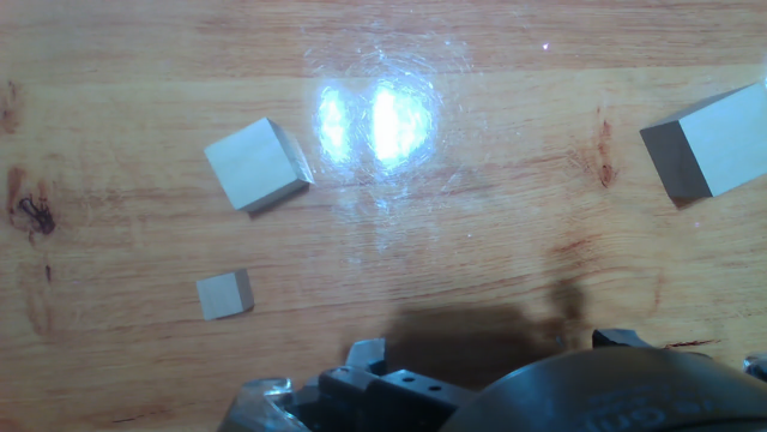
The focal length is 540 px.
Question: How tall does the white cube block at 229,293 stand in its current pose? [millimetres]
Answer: 31 millimeters.

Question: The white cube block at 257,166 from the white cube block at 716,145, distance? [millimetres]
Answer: 311 millimeters.

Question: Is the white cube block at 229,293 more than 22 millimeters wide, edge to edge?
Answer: Yes.

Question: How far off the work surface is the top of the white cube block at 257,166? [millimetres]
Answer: 48 millimeters.

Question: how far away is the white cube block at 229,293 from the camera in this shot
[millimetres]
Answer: 398 millimeters.

